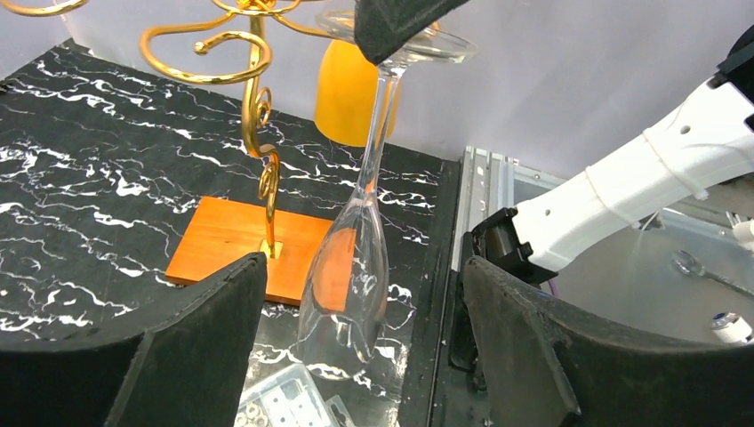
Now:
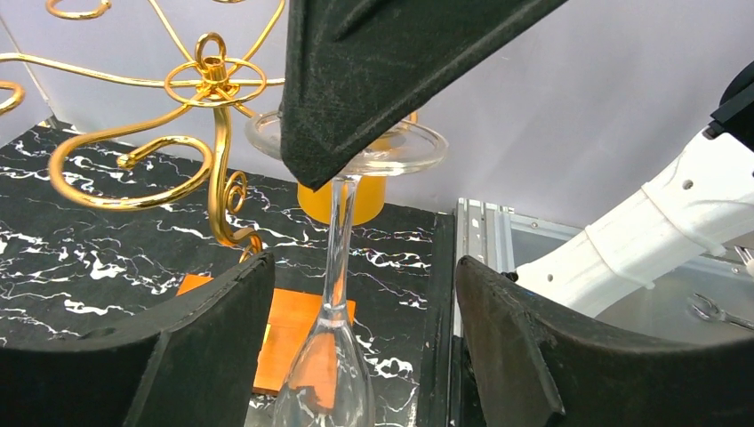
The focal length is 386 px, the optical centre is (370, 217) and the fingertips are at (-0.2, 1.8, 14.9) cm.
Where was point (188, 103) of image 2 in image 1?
[233, 11]
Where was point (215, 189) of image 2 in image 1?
[248, 102]
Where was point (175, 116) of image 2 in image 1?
[222, 22]
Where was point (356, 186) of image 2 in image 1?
[398, 82]
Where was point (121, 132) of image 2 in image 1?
[184, 29]
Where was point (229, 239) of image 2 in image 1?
[256, 150]
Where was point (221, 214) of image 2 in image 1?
[252, 126]
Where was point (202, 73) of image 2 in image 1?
out of view
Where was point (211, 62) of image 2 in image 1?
out of view
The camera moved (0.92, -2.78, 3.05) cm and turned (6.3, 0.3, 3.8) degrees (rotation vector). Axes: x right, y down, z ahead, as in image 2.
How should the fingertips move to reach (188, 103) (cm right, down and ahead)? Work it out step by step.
Same point in image 1: (233, 11)
Lens distortion: small
Without the rotation = (233, 11) rotated by (-6.3, -0.3, -3.8) degrees = (226, 71)
Shift in x = 226 − 188 = 38 px
Pixels from centre = 226 − 370 = -144 px
Depth = (focal length × move right − pixels from centre × move ahead) / shift = (386 × 0.92 − (-144) × 3.05) / 38 = (355.12 − (-439.2)) / 38 = 794.32 / 38 = 20.9 cm
Right of the camera = (x − centre x) × depth / focal length = (188 − 370) × 20.9 / 386 = -9.9 cm
Down from the camera = (y − centre y) × depth / focal length = (103 − 217) × 20.9 / 386 = -6.2 cm
From the fingertips = (right, down, depth) − fingertips = (-9.9, -6.2, 20.9) − (-0.2, 1.8, 14.9) = (-9.7, -8.0, 6.0) cm
Between the fingers? no
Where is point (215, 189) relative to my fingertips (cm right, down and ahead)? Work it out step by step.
Same point in image 1: (248, 102)
Lens distortion: small
Without the rotation = (248, 102) rotated by (-6.3, -0.3, -3.8) degrees = (243, 155)
Shift in y = 155 − 189 = -34 px
Pixels from centre = 155 − 217 = -62 px
Depth = (focal length × move down − pixels from centre × move ahead) / shift = (386 × (-2.78) − (-62) × 3.05) / (-34) = (-1073.08 − (-189.1)) / (-34) = -883.98 / (-34) = 26.0 cm
Right of the camera = (x − centre x) × depth / focal length = (215 − 370) × 26.0 / 386 = -10.4 cm
Down from the camera = (y − centre y) × depth / focal length = (189 − 217) × 26.0 / 386 = -1.9 cm
From the fingertips = (right, down, depth) − fingertips = (-10.4, -1.9, 26.0) − (-0.2, 1.8, 14.9) = (-10.2, -3.7, 11.1) cm
Between the fingers? no
